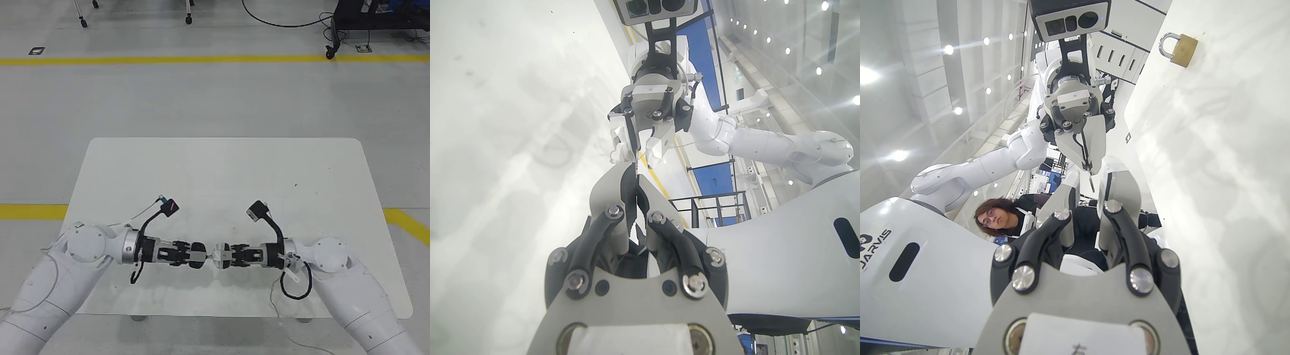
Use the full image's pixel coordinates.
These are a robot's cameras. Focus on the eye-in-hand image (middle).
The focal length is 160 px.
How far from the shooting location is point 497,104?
0.179 meters

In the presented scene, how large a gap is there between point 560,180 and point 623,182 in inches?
6.91

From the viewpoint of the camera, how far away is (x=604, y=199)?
101 mm

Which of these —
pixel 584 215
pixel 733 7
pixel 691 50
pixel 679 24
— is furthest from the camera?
pixel 733 7

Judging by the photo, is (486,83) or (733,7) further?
(733,7)

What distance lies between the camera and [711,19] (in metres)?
2.063

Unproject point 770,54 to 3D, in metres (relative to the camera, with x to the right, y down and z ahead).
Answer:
(4.028, -3.743, 4.491)

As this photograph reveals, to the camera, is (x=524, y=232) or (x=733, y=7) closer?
(x=524, y=232)

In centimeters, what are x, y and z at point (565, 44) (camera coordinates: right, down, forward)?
(-14.3, -25.8, 29.7)

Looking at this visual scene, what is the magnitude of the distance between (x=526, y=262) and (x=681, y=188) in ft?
12.107

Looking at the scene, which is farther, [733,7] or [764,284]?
[733,7]

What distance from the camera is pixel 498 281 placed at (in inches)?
6.12

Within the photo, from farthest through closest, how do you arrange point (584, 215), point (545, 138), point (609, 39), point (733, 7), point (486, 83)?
point (733, 7)
point (609, 39)
point (584, 215)
point (545, 138)
point (486, 83)

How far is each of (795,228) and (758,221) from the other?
79 mm

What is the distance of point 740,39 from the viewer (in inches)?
197.43

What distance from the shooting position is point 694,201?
8.045 feet

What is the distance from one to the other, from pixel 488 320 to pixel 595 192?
18.3 centimetres

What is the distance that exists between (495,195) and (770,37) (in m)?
6.955

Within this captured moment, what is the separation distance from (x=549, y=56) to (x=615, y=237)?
32.1cm

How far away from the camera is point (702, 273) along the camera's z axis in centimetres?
6.3

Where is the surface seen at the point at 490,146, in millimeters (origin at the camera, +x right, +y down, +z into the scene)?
(-163, -34, 168)

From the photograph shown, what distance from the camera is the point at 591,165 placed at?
319 mm

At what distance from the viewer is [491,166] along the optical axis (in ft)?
0.547
